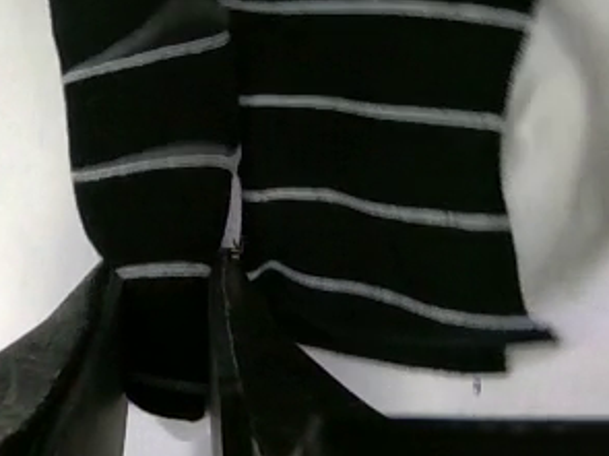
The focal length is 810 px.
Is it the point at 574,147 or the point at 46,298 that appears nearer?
the point at 574,147

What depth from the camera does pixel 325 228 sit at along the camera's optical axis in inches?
5.91

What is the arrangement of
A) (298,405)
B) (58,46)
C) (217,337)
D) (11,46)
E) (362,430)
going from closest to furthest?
(362,430)
(298,405)
(217,337)
(58,46)
(11,46)

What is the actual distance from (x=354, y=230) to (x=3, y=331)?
8.8 cm

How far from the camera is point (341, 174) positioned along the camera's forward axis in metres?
0.148

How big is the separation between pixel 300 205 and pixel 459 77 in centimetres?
3.6

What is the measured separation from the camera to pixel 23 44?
0.524 ft

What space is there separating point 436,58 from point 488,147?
0.018 m

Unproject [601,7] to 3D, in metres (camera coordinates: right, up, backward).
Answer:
(0.049, 0.037, -0.139)

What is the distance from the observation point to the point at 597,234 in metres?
0.151

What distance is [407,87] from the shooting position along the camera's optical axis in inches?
5.63

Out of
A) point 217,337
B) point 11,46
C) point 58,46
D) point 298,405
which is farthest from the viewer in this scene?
point 11,46

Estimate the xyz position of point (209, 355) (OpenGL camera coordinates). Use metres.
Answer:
(-0.016, -0.021, -0.133)

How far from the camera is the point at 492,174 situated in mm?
148

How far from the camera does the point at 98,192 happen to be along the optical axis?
0.444ft

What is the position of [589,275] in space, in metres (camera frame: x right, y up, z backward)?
(0.050, -0.008, -0.154)

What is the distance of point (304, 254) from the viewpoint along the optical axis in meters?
0.151

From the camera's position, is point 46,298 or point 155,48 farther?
point 46,298

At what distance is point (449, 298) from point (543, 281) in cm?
1.8

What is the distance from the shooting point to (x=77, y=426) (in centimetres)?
9.2

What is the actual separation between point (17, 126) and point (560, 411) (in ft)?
0.402
